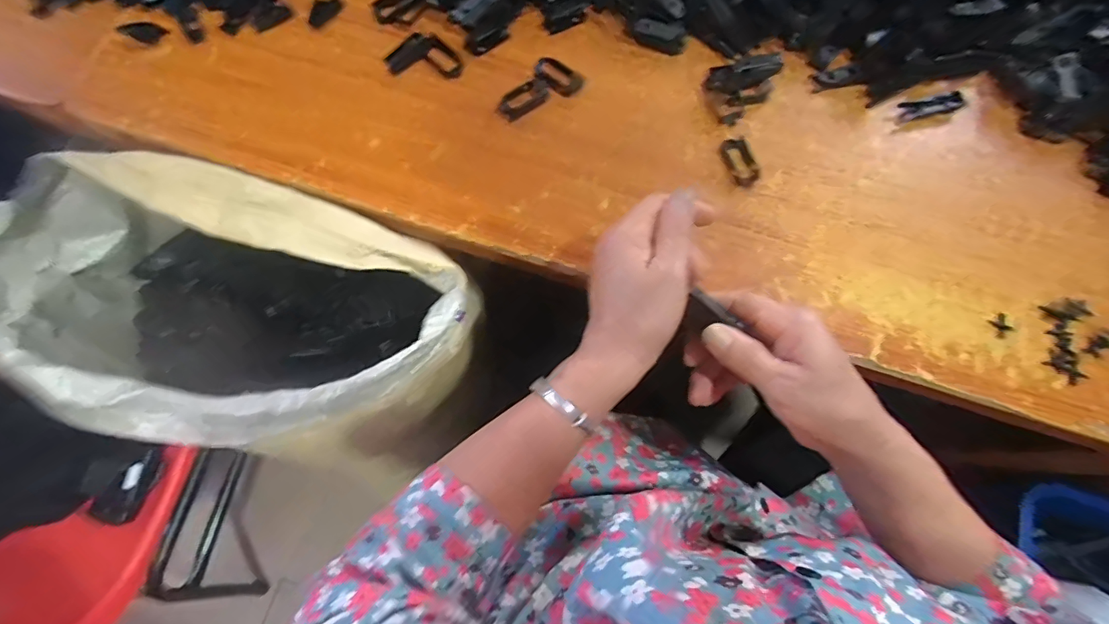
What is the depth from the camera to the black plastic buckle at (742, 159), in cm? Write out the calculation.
Opposite edges: (728, 138), (751, 186)
Real span across the view ≈ 4.8 cm
Span in pixels = sqrt((751 - 728)^2 + (186 - 138)^2) = 53 px
Focal length ≈ 500 px
Distance = focal length * real span / span in pixels = 500 * 4.8 / 53 = 45.3 cm
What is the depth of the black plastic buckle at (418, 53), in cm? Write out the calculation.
Opposite edges: (383, 59), (463, 64)
Real span across the view ≈ 7.6 cm
Span in pixels = sqrt((463 - 383)^2 + (64 - 59)^2) = 80 px
Distance = focal length * real span / span in pixels = 500 * 7.6 / 80 = 47.5 cm
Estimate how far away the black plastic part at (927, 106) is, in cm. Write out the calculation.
Opposite edges: (897, 116), (966, 101)
Real span across the view ≈ 6.7 cm
Span in pixels = sqrt((966 - 897)^2 + (116 - 101)^2) = 71 px
Distance = focal length * real span / span in pixels = 500 * 6.7 / 71 = 47.2 cm
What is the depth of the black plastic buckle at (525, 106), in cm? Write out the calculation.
Opposite edges: (499, 113), (546, 84)
Real span across the view ≈ 5.2 cm
Span in pixels = sqrt((546 - 499)^2 + (113 - 84)^2) = 55 px
Distance = focal length * real span / span in pixels = 500 * 5.2 / 55 = 47.3 cm
